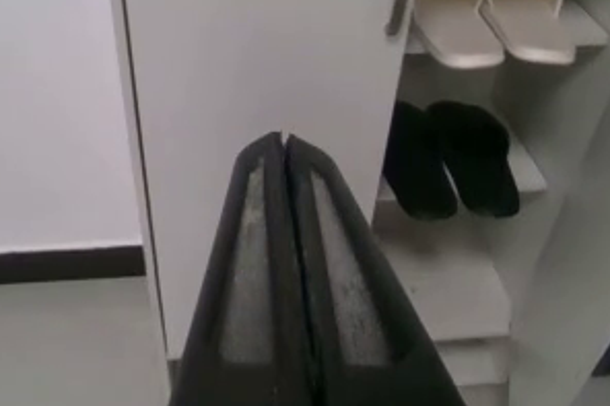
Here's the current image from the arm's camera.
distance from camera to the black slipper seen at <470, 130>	32.9 in
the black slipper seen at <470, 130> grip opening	3.0 in
